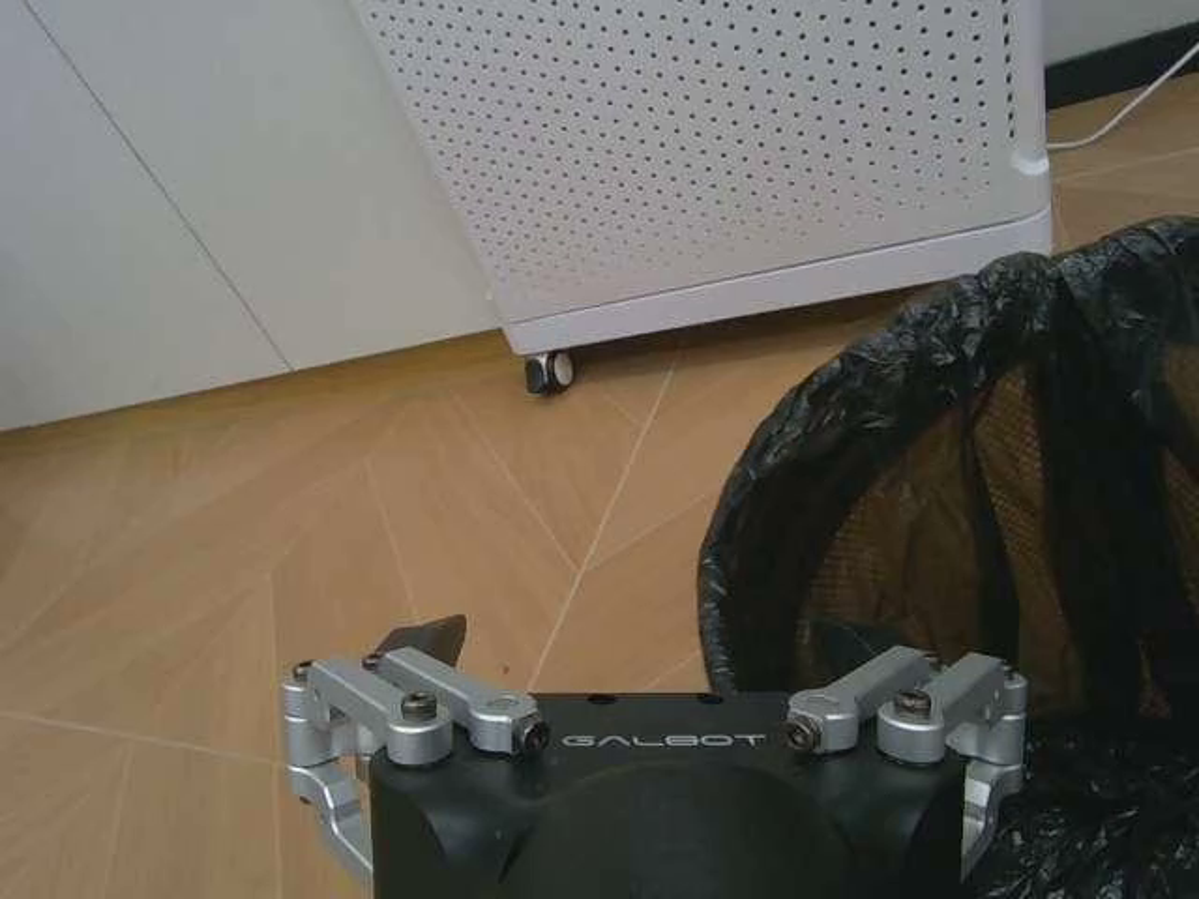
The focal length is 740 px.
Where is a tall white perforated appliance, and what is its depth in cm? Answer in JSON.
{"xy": [656, 163], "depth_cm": 66.3}
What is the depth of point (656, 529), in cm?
63.1
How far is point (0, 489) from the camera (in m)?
1.42
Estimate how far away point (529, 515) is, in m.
0.71
